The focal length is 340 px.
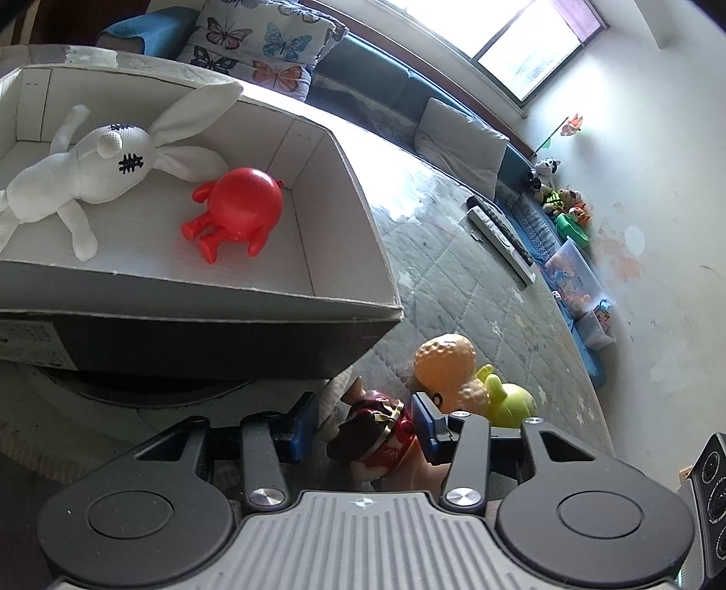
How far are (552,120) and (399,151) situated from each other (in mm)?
2471

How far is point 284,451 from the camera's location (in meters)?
0.096

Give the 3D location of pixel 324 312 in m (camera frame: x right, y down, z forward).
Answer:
(-0.016, -0.002, 0.130)

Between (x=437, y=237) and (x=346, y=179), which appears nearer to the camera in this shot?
(x=346, y=179)

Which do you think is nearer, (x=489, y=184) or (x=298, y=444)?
(x=298, y=444)

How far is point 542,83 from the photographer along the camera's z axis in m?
2.113

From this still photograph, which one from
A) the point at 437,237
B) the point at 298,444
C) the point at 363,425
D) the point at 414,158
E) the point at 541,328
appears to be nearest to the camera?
the point at 298,444

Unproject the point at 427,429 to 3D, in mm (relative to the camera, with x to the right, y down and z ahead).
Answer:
(21, 38, 112)

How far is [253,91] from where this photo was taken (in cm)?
36.7

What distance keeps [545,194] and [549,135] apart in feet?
2.077

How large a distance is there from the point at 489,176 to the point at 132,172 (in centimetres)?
198.6

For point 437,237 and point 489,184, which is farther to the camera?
point 489,184

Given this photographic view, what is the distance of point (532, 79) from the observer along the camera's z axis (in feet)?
6.945

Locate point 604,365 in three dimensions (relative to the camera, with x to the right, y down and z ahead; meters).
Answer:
(1.383, 0.270, 1.596)

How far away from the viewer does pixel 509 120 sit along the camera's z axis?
231.0 cm

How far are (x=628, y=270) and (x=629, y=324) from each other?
32.2 cm

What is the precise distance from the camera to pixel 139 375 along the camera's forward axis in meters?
0.125

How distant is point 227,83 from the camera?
0.178 metres

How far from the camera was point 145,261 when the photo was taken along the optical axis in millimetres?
159

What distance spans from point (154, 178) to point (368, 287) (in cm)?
17.4

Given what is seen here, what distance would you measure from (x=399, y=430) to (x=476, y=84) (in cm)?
280.0

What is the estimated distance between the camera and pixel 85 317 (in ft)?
0.252

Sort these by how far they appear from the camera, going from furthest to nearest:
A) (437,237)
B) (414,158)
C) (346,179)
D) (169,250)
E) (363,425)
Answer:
(414,158), (437,237), (346,179), (169,250), (363,425)
